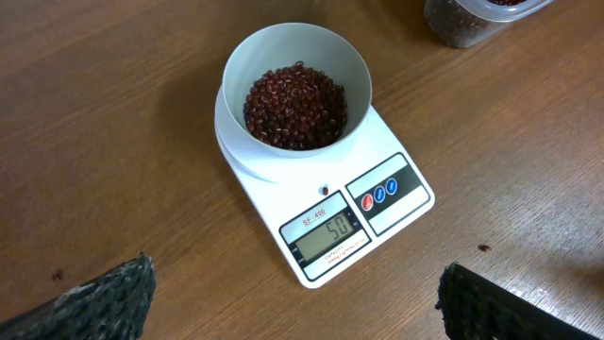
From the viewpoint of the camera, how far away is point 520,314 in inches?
2.60

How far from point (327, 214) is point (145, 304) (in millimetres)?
202

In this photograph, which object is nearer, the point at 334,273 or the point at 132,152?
the point at 334,273

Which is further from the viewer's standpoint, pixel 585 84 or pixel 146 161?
pixel 585 84

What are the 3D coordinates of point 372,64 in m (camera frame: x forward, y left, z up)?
(0.359, -0.082, 0.124)

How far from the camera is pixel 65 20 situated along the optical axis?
35.4cm

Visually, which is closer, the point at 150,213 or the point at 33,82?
the point at 150,213

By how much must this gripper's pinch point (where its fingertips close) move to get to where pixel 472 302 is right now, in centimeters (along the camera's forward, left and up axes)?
(-1.3, -4.7, -0.2)

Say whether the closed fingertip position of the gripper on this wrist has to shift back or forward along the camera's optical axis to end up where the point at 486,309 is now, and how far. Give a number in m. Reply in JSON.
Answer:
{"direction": "back", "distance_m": 0.019}

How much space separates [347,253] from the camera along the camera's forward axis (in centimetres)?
27.5

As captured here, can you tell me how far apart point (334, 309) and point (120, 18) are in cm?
40.0

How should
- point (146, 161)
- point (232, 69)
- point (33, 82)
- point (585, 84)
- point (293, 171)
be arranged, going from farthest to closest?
point (585, 84) → point (33, 82) → point (146, 161) → point (293, 171) → point (232, 69)

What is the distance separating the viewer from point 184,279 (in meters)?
0.274

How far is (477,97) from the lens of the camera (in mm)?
353

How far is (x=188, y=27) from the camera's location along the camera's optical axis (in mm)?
360

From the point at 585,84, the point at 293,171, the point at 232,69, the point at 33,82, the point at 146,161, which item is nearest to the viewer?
the point at 232,69

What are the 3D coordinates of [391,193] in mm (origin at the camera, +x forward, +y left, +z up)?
(292, -84, -21)

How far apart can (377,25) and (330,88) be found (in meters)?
0.152

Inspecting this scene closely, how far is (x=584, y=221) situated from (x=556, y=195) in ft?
0.119

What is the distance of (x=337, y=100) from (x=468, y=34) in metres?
0.188

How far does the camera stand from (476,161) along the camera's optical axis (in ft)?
1.074

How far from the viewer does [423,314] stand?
27.8 cm

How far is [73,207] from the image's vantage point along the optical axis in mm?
288

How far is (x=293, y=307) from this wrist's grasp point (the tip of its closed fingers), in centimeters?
19.8

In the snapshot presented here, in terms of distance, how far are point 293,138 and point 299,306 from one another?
0.150 metres

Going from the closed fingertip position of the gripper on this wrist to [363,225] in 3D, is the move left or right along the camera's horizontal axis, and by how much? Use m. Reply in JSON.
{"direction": "right", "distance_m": 0.057}

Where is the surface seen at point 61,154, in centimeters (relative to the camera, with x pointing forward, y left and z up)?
(30.3, 24.1, 1.6)
